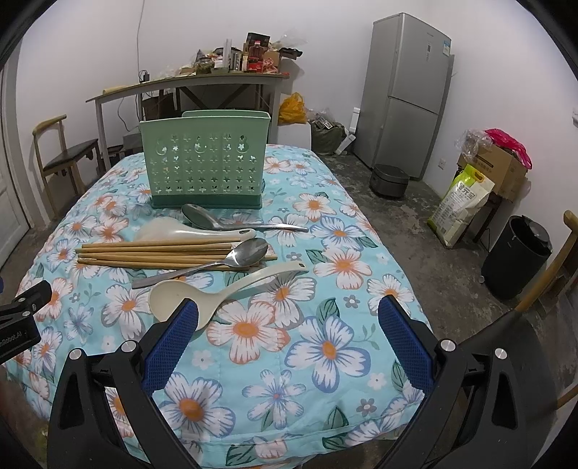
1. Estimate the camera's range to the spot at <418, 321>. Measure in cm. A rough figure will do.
8
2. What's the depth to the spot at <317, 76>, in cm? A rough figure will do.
179
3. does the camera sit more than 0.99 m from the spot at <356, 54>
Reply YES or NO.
YES.
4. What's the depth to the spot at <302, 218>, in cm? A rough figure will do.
32
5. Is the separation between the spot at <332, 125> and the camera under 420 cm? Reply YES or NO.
YES.
